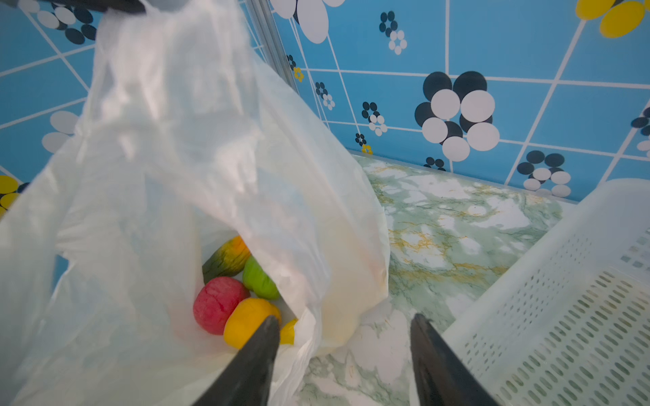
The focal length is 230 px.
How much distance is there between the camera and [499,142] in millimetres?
421

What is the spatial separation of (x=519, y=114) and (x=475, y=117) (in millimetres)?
66

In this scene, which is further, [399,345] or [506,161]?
[506,161]

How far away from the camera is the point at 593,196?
255 mm

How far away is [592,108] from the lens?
1.039 ft

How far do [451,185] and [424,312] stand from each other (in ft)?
0.816

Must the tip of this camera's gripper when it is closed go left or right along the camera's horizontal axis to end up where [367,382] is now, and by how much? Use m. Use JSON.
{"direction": "right", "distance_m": 0.030}

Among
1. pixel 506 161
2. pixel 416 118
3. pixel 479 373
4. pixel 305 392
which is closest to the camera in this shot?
pixel 479 373

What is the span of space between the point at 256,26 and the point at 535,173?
686 mm

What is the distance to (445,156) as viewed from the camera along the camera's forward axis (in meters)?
0.504

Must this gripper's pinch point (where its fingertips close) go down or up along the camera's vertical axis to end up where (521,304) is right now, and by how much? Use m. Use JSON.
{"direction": "down", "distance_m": 0.052}

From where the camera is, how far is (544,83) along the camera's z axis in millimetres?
334

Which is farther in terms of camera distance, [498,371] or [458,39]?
[458,39]

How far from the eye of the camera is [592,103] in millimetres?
315

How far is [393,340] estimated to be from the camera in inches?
11.74

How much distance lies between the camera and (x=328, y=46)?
0.522 metres

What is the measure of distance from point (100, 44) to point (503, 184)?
1.820ft

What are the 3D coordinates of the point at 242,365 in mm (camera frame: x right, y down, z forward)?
(-29, 45, 64)

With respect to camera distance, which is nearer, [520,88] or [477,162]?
[520,88]

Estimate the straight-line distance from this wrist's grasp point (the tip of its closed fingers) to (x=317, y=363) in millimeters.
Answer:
260

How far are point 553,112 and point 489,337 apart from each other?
33.4cm

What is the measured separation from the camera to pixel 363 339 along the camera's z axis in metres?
0.307

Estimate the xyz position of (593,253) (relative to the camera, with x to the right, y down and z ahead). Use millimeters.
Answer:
(305, 66, 276)

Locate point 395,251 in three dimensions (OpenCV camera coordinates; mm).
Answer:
(89, 88, 387)

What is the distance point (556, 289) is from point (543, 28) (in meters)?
0.317

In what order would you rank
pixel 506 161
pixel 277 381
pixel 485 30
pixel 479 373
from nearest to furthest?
pixel 277 381 < pixel 479 373 < pixel 485 30 < pixel 506 161

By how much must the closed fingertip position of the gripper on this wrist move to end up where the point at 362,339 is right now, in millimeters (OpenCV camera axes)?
(27, 131, 212)
